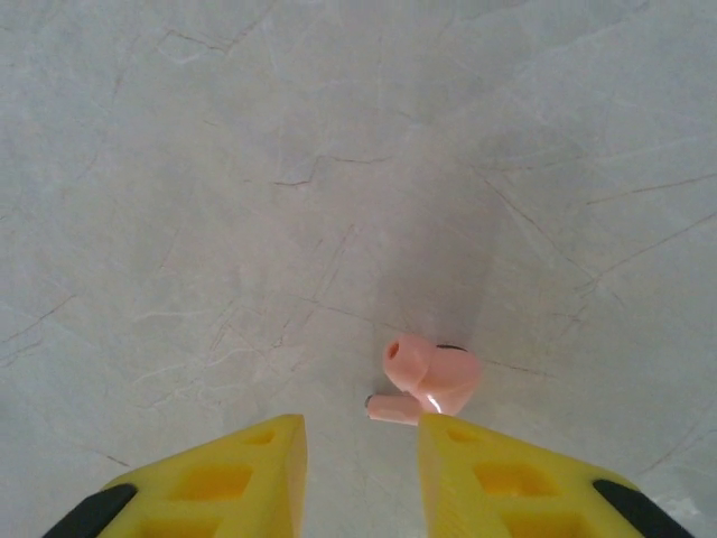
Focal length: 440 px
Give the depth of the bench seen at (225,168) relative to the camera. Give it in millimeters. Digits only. 119
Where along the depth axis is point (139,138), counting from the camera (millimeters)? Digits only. 126
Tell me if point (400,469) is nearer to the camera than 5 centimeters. no
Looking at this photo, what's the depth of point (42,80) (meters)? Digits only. 0.134
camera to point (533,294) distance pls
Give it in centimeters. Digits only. 9.9
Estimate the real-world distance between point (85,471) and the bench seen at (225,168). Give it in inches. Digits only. 5.1
